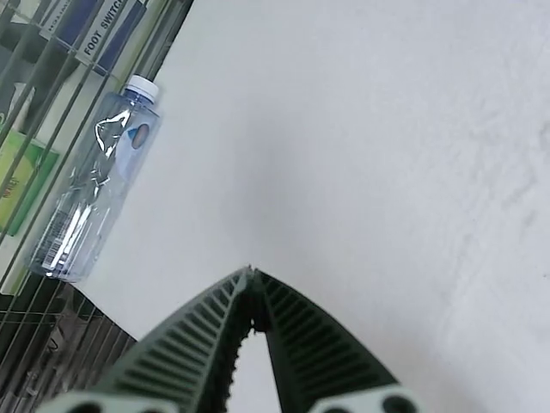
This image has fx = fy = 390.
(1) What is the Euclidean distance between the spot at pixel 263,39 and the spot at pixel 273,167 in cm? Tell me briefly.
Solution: ~15.0 cm
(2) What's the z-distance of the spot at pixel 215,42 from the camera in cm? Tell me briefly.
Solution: Roughly 44.5 cm from the viewpoint.
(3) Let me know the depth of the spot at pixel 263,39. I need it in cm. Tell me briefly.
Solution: Looks like 40.9 cm.
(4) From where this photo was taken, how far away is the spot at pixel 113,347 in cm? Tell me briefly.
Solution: It's roughly 124.7 cm from the lens.
